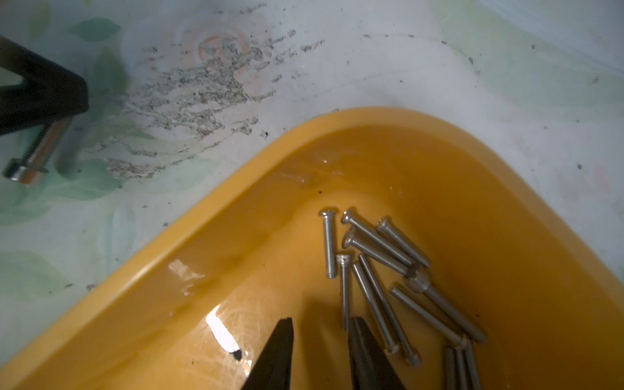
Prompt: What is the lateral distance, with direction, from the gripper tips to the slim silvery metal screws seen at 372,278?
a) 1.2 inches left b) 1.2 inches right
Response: b

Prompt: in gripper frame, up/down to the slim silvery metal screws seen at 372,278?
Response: 0.1 inches up

